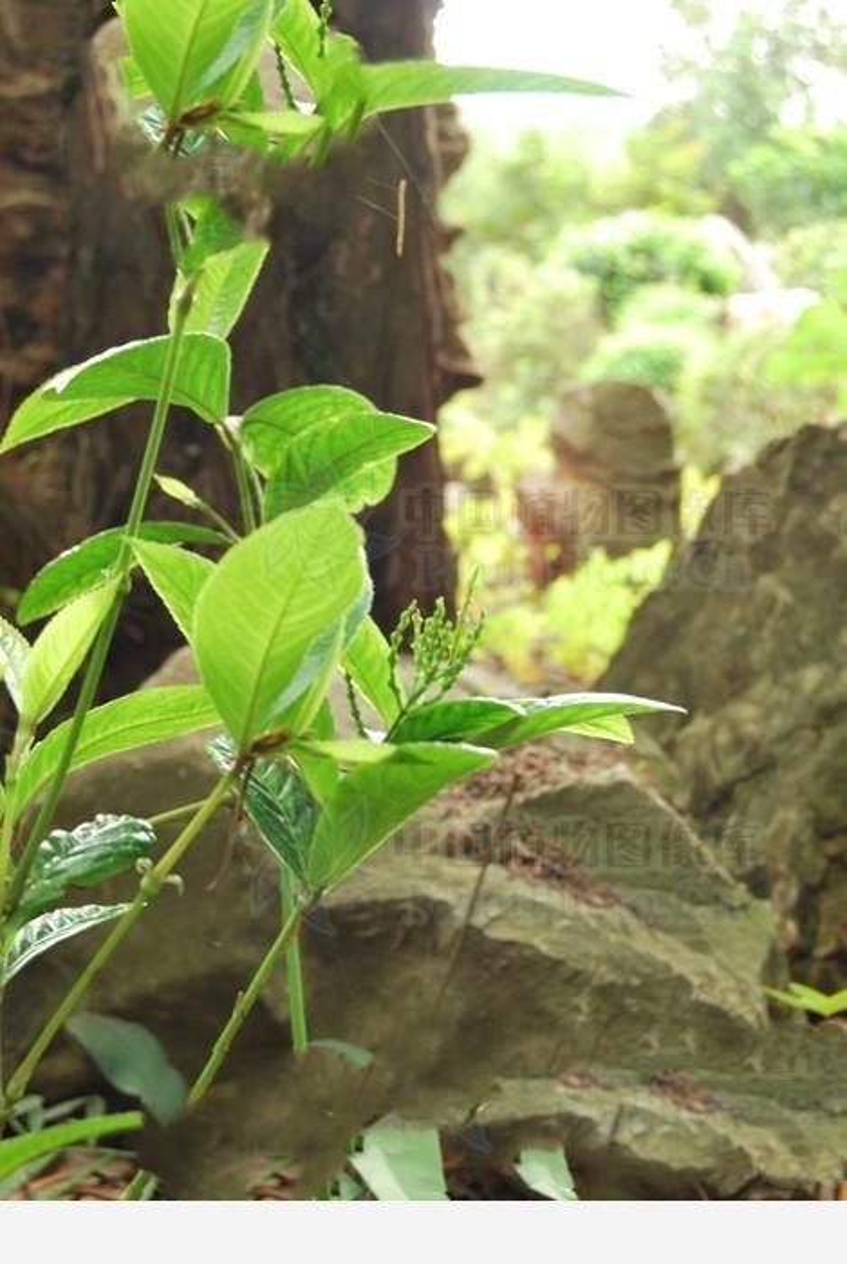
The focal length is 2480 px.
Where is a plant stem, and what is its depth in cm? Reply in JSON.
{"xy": [114, 611], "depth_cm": 129.9}
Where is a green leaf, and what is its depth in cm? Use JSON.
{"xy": [457, 83], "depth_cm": 123.4}
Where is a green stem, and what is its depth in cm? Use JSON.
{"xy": [246, 1006], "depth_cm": 128.0}
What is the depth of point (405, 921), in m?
1.789
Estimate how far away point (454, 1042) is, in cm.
175.1
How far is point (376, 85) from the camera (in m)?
1.249
